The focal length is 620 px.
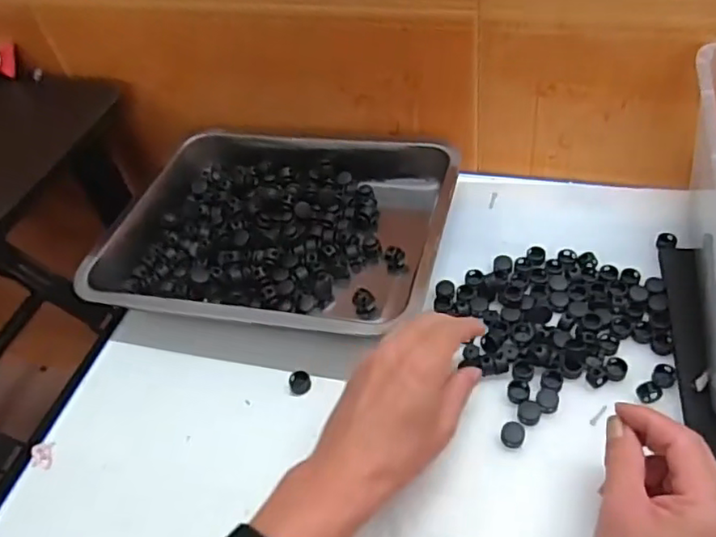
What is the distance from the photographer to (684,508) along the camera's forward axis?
0.313m

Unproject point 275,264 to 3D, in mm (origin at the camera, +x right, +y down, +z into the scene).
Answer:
(-74, -4, 574)

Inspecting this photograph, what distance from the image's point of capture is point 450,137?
633mm

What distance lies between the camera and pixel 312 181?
649 millimetres

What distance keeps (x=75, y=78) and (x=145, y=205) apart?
18.2cm

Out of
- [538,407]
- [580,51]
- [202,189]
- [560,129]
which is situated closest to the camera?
[538,407]

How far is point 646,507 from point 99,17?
65.8 cm

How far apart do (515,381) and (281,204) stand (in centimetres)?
28.8

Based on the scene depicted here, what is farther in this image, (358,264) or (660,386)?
(358,264)

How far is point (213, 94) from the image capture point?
692mm

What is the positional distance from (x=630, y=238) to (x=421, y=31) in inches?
10.68

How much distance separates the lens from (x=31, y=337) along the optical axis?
0.686m

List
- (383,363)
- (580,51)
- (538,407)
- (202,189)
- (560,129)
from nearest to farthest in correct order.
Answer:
1. (383,363)
2. (538,407)
3. (580,51)
4. (560,129)
5. (202,189)

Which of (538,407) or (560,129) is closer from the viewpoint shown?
(538,407)

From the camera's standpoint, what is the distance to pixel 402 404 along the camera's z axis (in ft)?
1.231

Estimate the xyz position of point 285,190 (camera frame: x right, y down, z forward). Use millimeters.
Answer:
(-71, -79, 630)

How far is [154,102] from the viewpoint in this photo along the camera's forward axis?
71.4cm

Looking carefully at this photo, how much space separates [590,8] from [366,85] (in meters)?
0.224

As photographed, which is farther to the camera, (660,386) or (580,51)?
(580,51)

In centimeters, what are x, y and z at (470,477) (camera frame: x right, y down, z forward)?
(8.1, 14.9, 43.4)

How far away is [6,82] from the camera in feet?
2.336

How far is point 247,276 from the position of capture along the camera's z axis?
56.6 cm

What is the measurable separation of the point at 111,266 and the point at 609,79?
48.7 centimetres
